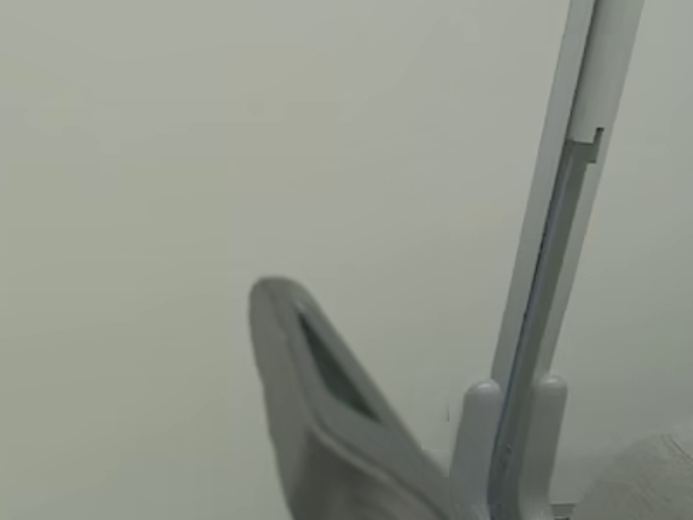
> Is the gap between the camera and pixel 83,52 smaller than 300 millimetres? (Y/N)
N
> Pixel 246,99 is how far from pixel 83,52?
144 millimetres
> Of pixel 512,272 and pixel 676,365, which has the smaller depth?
pixel 512,272
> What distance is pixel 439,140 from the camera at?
808 millimetres
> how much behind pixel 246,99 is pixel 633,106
186 millimetres
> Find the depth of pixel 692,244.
993 millimetres
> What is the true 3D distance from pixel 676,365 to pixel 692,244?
145 millimetres
